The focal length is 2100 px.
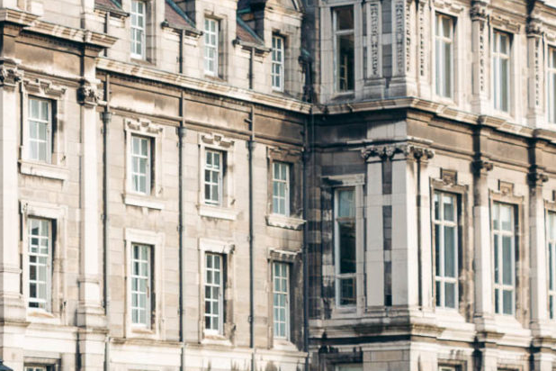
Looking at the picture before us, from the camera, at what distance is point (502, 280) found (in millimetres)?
61517

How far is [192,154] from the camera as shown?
54975 millimetres

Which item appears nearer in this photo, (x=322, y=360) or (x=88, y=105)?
(x=88, y=105)

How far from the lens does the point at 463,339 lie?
58.9 m

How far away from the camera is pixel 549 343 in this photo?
62.5 metres

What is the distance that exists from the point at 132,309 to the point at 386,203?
8447 millimetres

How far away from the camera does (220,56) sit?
186 ft

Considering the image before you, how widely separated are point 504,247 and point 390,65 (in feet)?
25.4

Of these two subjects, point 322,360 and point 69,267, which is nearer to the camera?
point 69,267

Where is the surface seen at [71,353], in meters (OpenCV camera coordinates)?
(-4.75, 3.87, 48.19)

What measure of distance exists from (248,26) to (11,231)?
46.2ft

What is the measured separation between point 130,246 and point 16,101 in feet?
23.4

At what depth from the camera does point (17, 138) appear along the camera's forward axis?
47.0 metres

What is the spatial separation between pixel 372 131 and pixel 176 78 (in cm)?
636

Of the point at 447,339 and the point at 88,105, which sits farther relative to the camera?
the point at 447,339

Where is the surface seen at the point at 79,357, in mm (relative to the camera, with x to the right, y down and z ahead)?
(-4578, 3962, 48352)

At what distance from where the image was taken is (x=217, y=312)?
55932 mm

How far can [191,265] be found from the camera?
5454 centimetres

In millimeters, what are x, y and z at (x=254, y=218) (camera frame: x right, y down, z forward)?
(-643, 887, 56834)

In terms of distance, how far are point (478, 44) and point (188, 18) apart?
9.31 meters

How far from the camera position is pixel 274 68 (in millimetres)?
58494
